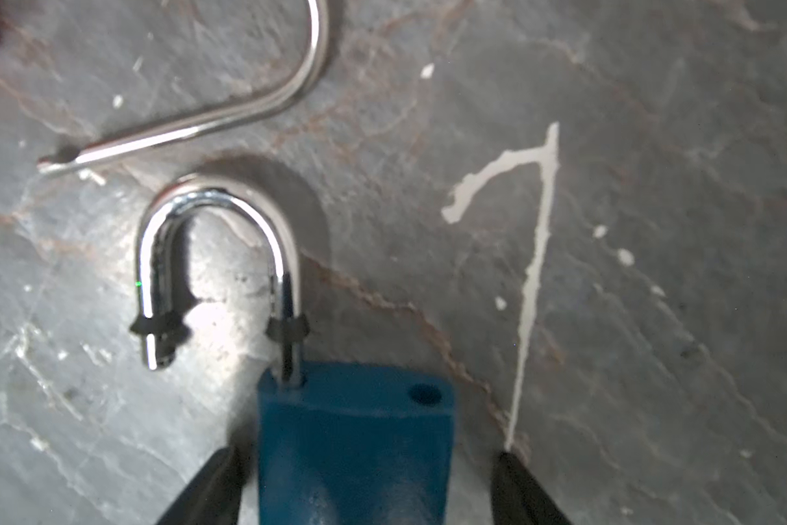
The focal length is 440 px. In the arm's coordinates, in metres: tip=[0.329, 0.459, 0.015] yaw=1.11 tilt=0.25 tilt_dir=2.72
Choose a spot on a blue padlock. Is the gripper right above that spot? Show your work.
Blue padlock: at (356, 507)
Going straight down, the gripper lands at: (360, 473)
Offset right in the image ≈ -0.001 m
Offset up in the image ≈ 0.002 m
Image right, in the arm's axes = (cos(yaw), sin(yaw)) = (cos(1.11), sin(1.11)) = (0.445, 0.896)
Image up, in the arm's axes = (-sin(yaw), cos(yaw)) = (-0.896, 0.445)
Move = offset right · image right + offset up · image up = -0.001 · (0.445, 0.896) + 0.002 · (-0.896, 0.445) = (-0.002, 0.000) m
New position = tip + move = (0.329, 0.459) + (-0.002, 0.000) = (0.327, 0.459) m
Length of the move = √((-0.002)² + 0.000²) = 0.002 m
Lined up (within 0.02 m)? 0.002 < 0.02, so yes
